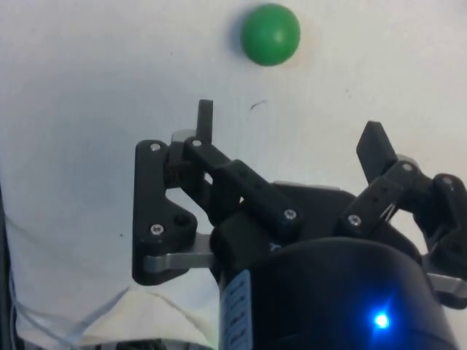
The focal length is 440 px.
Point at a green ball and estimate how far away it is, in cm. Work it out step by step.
Pixel: (270, 36)
Endpoints: (241, 34), (299, 34)
Size in the image = 299 - 241 = 58 px
Physical size ~ 4.2 cm
Distance = focal length * physical size / size in the image = 440 * 4.2 / 58 = 31.9 cm
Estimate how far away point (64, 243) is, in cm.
49.6
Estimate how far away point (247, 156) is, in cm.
42.2
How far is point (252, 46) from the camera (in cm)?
31.9
